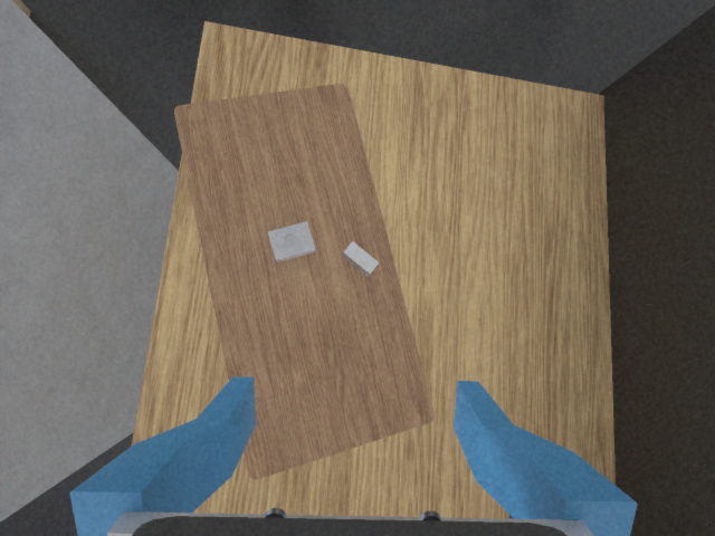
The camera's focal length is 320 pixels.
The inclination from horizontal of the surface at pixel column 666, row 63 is 90 deg.
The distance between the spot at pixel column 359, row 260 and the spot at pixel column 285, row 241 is 12 cm.
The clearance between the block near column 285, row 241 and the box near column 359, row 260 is 4 cm.
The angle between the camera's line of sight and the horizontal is 79 deg.
